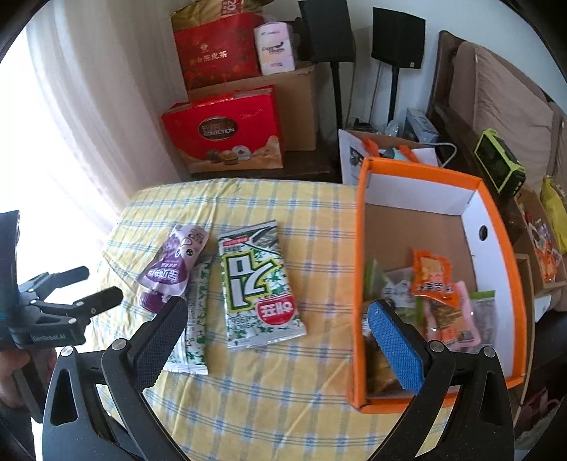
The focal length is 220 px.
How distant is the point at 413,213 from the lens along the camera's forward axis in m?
0.25

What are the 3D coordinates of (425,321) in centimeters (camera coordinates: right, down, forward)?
(15.2, 8.8, 17.5)

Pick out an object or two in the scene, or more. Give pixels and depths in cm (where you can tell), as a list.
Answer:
- red gift box (227, 133): 53.0 cm
- sofa (503, 103)
- slim green-and-white packet (197, 318): 20.7 cm
- wider green-and-white snack packet (257, 283): 22.3 cm
- purple grape jelly pouch (174, 260): 23.2 cm
- orange box (360, 283): 14.8 cm

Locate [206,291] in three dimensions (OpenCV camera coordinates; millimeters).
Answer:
(-81, 63, 234)

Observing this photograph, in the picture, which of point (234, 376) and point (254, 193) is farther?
point (254, 193)

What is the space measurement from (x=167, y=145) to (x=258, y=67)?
343mm

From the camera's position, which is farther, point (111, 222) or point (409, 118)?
point (409, 118)

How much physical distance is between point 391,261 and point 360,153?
17.86 inches

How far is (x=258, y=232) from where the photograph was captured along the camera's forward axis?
260 millimetres

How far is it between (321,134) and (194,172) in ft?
1.51

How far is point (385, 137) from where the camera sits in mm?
571

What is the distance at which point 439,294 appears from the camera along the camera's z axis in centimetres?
17.1

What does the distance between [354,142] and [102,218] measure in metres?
0.70

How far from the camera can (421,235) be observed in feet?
0.77

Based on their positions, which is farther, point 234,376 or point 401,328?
point 234,376

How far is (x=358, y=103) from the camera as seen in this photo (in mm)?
768

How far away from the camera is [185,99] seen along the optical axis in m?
0.52

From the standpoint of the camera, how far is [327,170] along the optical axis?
1.959 feet
